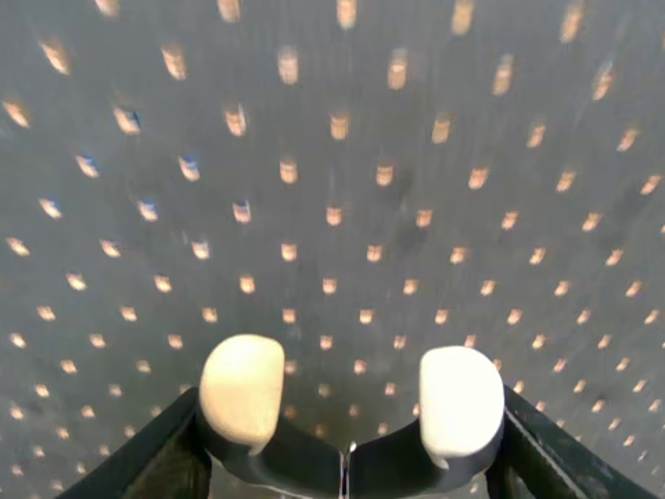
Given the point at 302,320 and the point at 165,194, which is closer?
the point at 165,194

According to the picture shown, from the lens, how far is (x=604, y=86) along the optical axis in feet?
0.419

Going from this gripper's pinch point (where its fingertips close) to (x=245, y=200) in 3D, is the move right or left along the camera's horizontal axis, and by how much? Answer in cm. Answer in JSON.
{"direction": "left", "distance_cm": 2.8}

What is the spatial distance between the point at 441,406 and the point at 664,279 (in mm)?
133

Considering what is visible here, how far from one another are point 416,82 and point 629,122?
67 mm

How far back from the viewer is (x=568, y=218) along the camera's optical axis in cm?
14.6

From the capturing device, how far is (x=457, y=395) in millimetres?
76

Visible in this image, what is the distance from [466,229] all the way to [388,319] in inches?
1.69

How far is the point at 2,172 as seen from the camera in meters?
0.133

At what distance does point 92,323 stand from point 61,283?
0.018m

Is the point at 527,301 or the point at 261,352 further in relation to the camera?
the point at 527,301

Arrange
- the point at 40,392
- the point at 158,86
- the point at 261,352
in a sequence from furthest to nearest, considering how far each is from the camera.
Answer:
the point at 40,392, the point at 158,86, the point at 261,352

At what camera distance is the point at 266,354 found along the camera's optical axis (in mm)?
82

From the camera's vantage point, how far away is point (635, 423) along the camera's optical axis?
7.84 inches

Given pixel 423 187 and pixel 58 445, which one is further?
pixel 58 445

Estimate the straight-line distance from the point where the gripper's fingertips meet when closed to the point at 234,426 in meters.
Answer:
0.027

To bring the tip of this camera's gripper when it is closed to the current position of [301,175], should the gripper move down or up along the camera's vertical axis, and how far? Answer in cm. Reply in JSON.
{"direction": "up", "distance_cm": 5.8}

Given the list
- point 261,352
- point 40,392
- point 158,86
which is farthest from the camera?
point 40,392

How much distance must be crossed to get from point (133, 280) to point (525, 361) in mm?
149

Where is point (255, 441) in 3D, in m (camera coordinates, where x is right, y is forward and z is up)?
(-0.013, 0.077, -0.033)

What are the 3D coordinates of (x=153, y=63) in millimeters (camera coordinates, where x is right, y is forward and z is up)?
(-48, 120, 50)

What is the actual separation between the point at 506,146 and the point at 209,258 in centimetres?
10.0

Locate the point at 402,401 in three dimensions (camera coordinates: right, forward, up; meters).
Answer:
(0.029, 0.185, -0.063)

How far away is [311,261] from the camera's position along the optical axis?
5.91 inches

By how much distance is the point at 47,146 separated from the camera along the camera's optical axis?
0.130m

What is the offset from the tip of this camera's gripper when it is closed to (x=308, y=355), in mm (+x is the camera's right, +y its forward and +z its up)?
(-10, 74, -4)

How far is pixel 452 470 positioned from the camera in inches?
2.97
